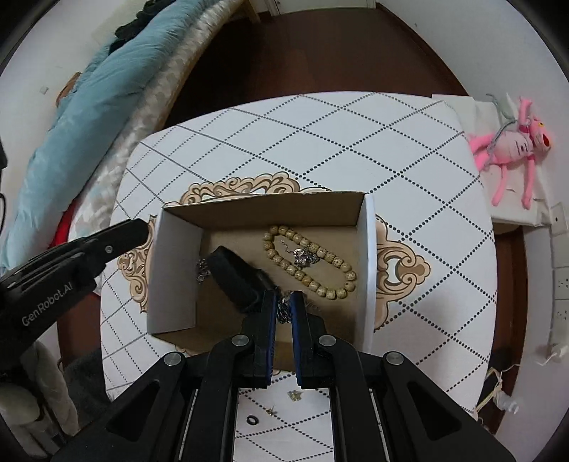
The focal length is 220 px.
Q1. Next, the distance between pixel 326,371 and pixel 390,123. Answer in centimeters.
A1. 25.9 centimeters.

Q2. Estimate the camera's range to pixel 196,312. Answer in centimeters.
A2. 21.7 centimeters.

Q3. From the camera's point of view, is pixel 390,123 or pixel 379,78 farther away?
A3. Pixel 379,78.

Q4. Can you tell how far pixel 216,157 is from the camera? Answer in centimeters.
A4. 25.8 centimeters.

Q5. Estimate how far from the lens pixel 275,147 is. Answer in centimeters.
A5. 23.8 centimeters.

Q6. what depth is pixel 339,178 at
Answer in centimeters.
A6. 21.1 centimeters.

